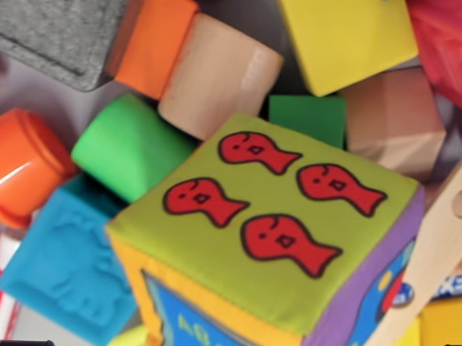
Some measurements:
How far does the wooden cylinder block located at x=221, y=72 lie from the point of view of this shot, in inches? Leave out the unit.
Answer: 7.9
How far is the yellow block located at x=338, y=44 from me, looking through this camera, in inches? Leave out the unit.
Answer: 7.5
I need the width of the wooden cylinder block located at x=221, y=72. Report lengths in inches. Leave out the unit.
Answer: 1.5
